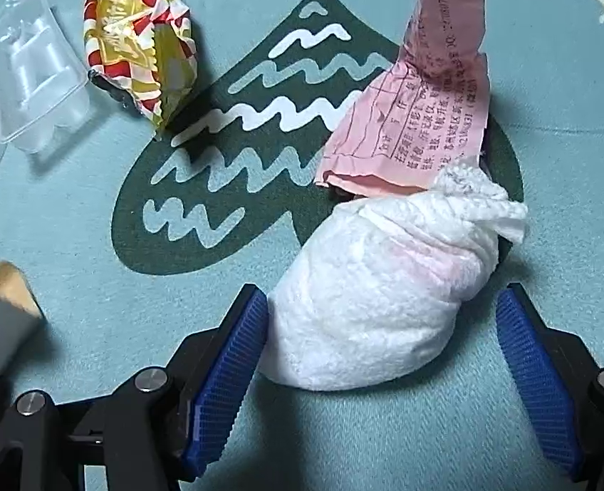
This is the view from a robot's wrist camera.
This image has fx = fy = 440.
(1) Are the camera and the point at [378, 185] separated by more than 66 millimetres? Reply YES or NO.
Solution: YES
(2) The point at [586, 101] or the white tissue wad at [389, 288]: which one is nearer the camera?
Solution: The white tissue wad at [389, 288]
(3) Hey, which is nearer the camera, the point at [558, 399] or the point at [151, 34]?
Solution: The point at [558, 399]
